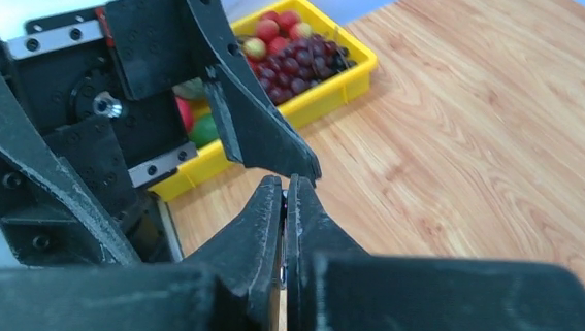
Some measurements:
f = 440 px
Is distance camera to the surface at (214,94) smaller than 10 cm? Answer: No.
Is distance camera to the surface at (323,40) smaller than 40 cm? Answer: No.
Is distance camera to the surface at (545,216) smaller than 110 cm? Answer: Yes.
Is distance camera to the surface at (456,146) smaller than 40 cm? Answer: No.
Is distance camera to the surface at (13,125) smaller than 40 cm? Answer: Yes.
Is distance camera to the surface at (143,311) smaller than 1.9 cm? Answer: No.
